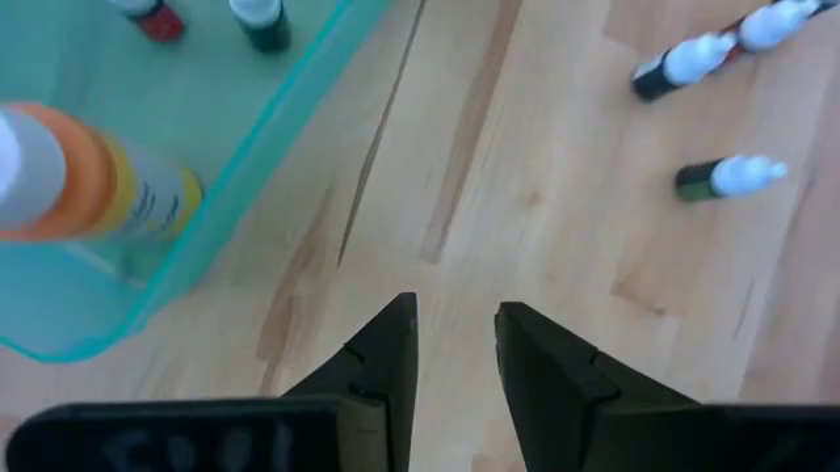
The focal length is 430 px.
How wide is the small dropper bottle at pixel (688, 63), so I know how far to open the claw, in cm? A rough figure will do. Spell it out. two centimetres
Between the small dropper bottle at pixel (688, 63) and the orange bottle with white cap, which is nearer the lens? the orange bottle with white cap
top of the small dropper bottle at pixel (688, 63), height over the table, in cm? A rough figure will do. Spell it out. four centimetres
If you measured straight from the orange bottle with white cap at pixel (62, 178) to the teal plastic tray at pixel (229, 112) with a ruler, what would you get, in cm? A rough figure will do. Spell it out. nine centimetres
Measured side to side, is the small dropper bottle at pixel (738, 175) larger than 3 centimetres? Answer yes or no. no
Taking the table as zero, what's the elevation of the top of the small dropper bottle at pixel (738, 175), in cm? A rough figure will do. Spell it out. four centimetres
